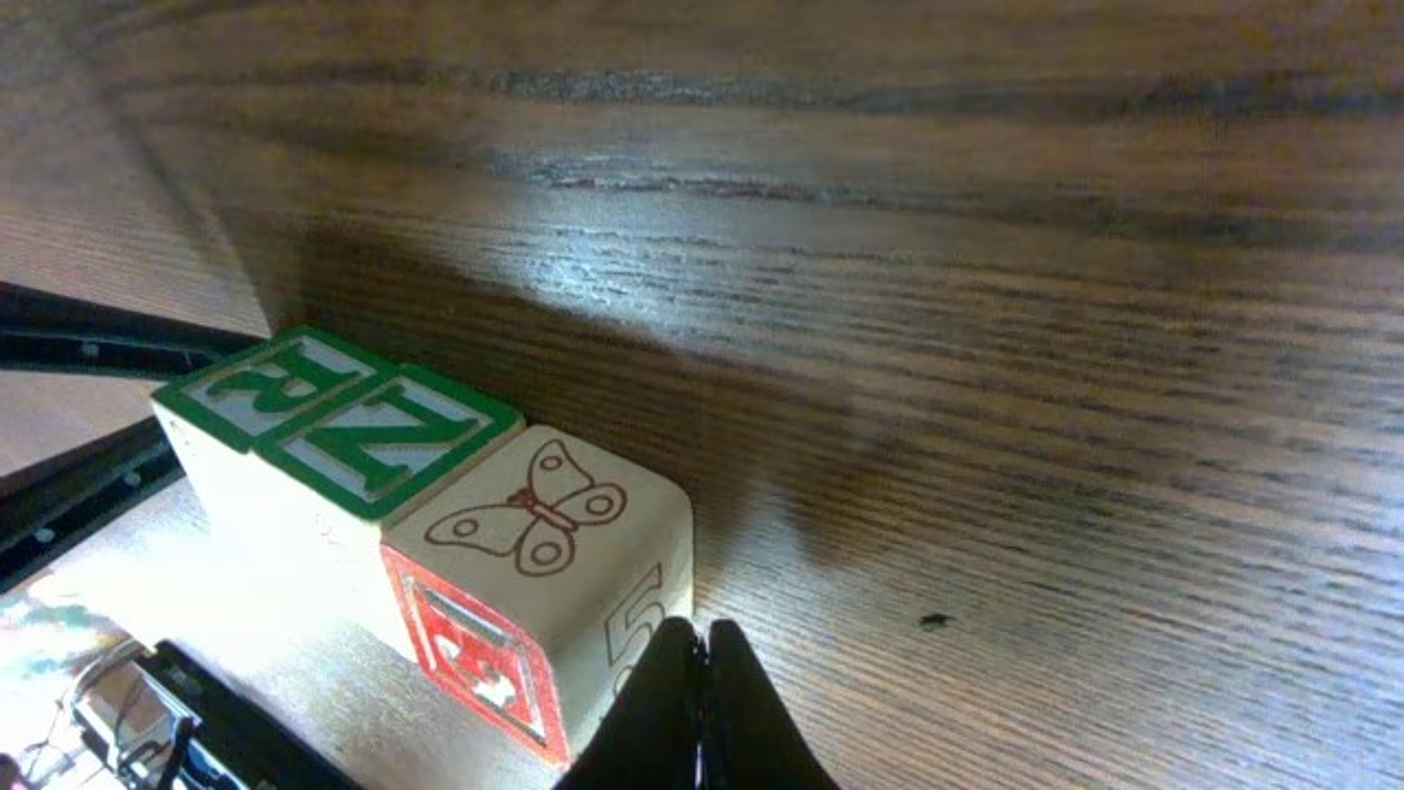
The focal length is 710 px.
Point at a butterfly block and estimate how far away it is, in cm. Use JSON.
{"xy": [538, 560], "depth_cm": 8.9}
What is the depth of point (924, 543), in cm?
8.2
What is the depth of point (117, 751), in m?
1.737
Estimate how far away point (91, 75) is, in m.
0.140
